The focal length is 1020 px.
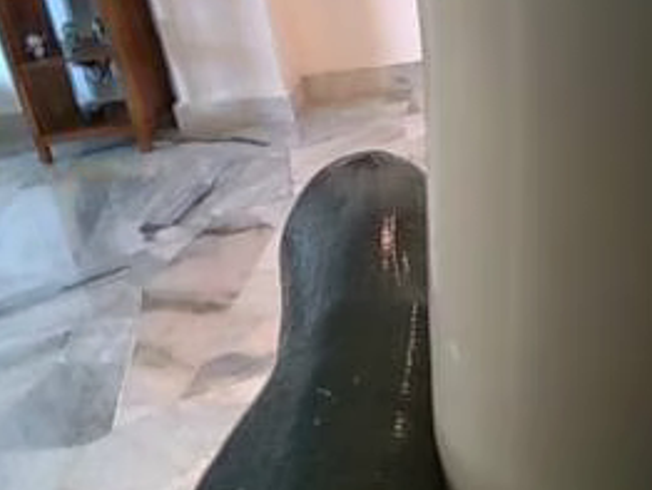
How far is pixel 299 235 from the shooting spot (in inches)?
4.40

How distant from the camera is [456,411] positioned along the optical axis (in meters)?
0.061

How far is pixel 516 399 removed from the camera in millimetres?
56

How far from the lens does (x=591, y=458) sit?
0.056 m

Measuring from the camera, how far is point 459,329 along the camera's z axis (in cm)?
5.8
